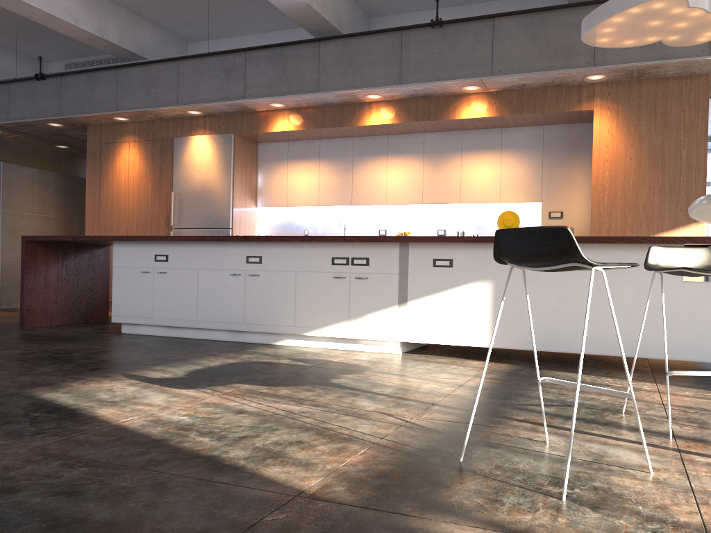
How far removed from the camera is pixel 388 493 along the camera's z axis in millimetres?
1847

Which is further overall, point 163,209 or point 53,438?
point 163,209

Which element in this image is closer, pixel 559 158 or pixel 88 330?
pixel 88 330

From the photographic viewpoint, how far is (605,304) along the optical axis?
14.6ft

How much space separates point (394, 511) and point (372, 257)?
348 cm

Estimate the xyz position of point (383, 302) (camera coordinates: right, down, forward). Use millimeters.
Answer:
(16, 189, 5058)

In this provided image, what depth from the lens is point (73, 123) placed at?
8.86 meters

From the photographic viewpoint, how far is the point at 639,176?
20.6 ft

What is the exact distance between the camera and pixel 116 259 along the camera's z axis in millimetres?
6082

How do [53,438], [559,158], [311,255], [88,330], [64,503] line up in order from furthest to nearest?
1. [559,158]
2. [88,330]
3. [311,255]
4. [53,438]
5. [64,503]

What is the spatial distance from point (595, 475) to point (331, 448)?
0.94 meters

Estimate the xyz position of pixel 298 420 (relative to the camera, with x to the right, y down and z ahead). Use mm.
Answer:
(-368, 623, 2717)

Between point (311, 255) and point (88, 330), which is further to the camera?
point (88, 330)

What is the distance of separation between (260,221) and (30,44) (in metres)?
4.50

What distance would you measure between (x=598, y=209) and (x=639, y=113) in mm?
1049

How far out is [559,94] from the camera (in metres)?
6.59

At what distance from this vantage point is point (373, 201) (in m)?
7.96

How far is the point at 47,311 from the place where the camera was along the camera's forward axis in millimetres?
6648

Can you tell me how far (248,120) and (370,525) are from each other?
23.5 feet

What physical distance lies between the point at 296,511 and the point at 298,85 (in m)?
6.26

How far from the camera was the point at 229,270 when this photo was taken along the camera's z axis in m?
5.60

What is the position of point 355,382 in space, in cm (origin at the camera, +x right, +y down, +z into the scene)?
(-16, 62, 369)

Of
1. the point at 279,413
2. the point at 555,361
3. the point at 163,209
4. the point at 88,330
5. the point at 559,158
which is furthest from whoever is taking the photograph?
the point at 163,209
